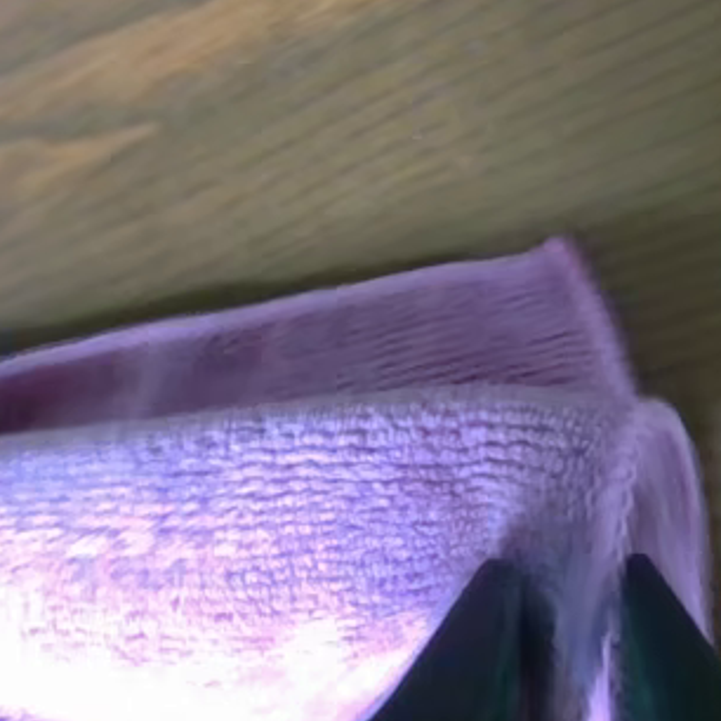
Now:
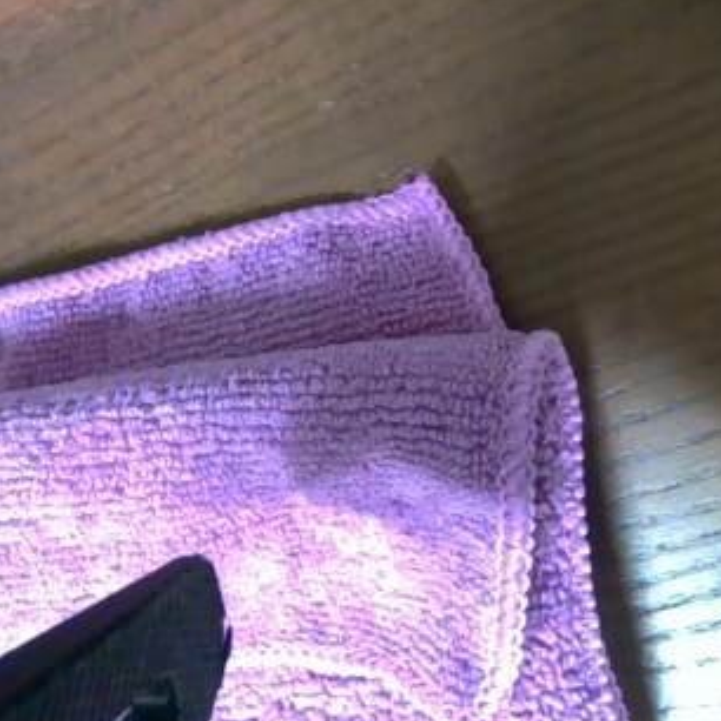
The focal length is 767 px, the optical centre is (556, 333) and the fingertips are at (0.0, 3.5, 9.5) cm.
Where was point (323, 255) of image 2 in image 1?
[458, 309]
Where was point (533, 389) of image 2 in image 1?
[634, 453]
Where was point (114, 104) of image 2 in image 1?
[263, 154]
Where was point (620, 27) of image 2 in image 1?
out of view
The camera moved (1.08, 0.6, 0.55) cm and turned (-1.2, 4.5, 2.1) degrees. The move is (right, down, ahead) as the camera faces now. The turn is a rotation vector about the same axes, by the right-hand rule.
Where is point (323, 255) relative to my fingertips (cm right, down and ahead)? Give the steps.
Same point in image 1: (458, 309)
Lens distortion: small
With the camera's turn undone = (458, 309) rotated by (1.2, -4.5, -2.1) degrees = (395, 297)
Shift in x = 395 − 323 = 72 px
Pixels from centre = 395 − 556 = -161 px
Depth = (focal length × move right − pixels from centre × move ahead) / shift = (767 × 1.08 − (-161) × 0.55) / 72 = (828.36 − (-88.55)) / 72 = 916.91 / 72 = 12.7 cm
Right of the camera = (x − centre x) × depth / focal length = (323 − 556) × 12.7 / 767 = -3.9 cm
Down from the camera = (y − centre y) × depth / focal length = (255 − 333) × 12.7 / 767 = -1.3 cm
Offset = (right, down, depth) − fingertips = (-3.9, -1.3, 12.7) − (0.0, 3.5, 9.5) = (-3.9, -4.8, 3.2) cm
Between the fingers? no
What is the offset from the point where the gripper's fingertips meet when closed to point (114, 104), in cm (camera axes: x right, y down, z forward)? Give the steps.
Same point in image 1: (263, 154)
Lens distortion: small
With the camera's turn undone = (263, 154) rotated by (1.2, -4.5, -2.1) degrees = (183, 143)
Shift in x = 183 − 114 = 69 px
Pixels from centre = 183 − 556 = -373 px
Depth = (focal length × move right − pixels from centre × move ahead) / shift = (767 × 1.08 − (-373) × 0.55) / 69 = (828.36 − (-205.15)) / 69 = 1033.51 / 69 = 15.0 cm
Right of the camera = (x − centre x) × depth / focal length = (114 − 556) × 15.0 / 767 = -8.6 cm
Down from the camera = (y − centre y) × depth / focal length = (104 − 333) × 15.0 / 767 = -4.5 cm
Offset = (right, down, depth) − fingertips = (-8.6, -4.5, 15.0) − (0.0, 3.5, 9.5) = (-8.6, -8.0, 5.5) cm
Between the fingers? no
